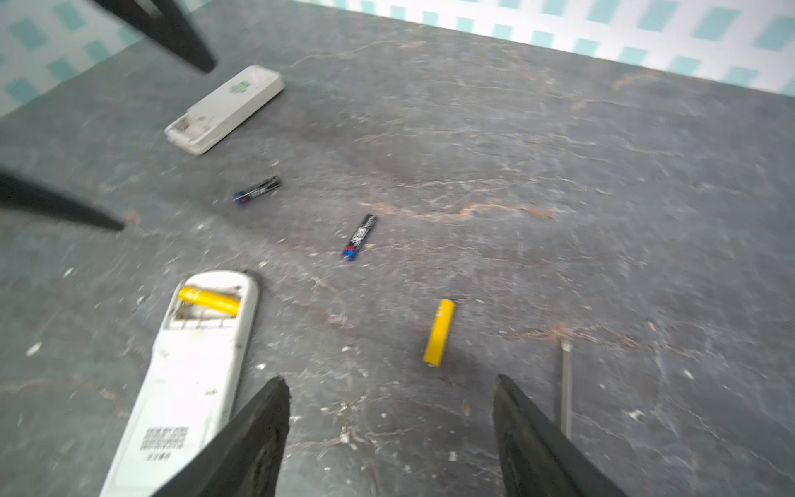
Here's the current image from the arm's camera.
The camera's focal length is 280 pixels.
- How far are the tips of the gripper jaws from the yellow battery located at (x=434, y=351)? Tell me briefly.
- The yellow battery located at (x=434, y=351) sits 9.8 centimetres from the gripper's fingertips.
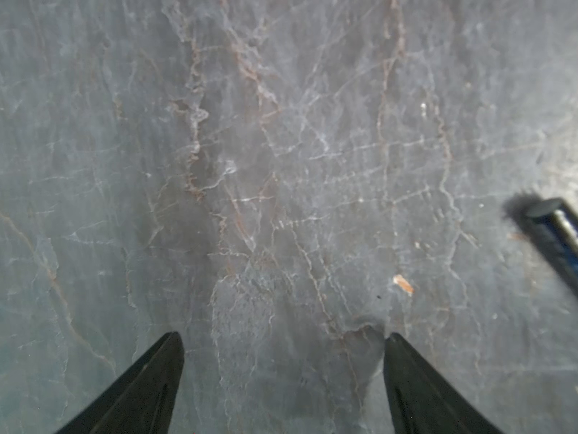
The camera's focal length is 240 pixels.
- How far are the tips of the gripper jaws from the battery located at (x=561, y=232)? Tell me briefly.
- The battery located at (x=561, y=232) sits 9.9 centimetres from the gripper's fingertips.
